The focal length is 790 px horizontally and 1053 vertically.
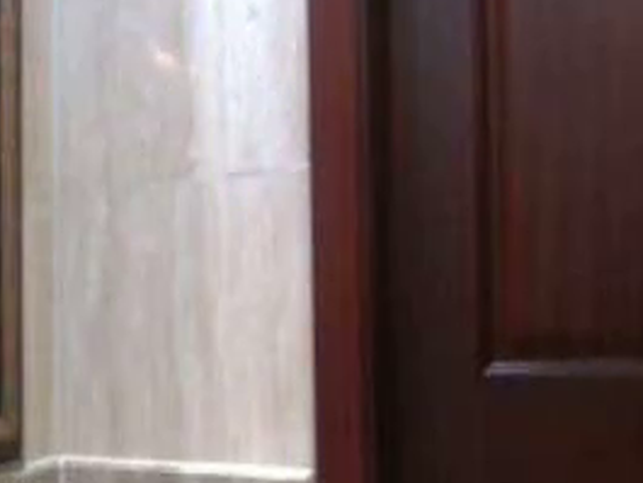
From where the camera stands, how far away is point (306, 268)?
1024 millimetres

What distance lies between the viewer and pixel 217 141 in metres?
1.076

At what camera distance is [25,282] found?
1084 millimetres

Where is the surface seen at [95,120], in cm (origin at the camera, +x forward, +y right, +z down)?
(113.5, -31.9, -12.8)

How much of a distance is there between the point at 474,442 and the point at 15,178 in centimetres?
64.7

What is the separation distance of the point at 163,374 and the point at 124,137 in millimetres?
256

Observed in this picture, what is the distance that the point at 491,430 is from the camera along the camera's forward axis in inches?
40.63

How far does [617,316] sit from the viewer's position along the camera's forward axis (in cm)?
99.3

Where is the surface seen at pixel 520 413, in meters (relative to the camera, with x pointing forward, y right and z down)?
(1.021, 0.260, 0.169)

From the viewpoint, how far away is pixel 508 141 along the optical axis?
104.9 centimetres

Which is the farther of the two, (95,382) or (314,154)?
(95,382)

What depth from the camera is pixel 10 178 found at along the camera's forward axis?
101.4 cm

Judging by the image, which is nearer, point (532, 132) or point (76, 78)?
point (532, 132)

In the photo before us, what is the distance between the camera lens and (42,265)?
3.692 feet

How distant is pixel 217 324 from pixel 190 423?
10.7 cm

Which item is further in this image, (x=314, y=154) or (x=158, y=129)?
(x=158, y=129)

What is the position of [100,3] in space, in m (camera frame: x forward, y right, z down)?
(1.148, -0.314, -0.253)

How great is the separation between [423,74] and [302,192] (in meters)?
0.213

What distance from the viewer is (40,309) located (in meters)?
1.111

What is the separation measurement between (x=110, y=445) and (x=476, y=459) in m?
0.500

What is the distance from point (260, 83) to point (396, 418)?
383 millimetres
